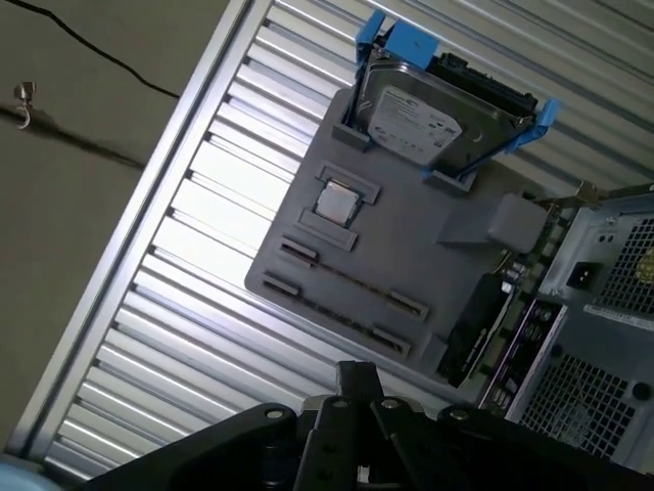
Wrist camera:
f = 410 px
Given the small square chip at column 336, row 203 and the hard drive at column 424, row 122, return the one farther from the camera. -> The small square chip
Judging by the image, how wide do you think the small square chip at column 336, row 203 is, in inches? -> About 1.4 in
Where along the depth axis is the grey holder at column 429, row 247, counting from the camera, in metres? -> About 0.371 m
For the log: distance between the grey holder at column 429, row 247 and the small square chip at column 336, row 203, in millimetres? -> About 95 mm
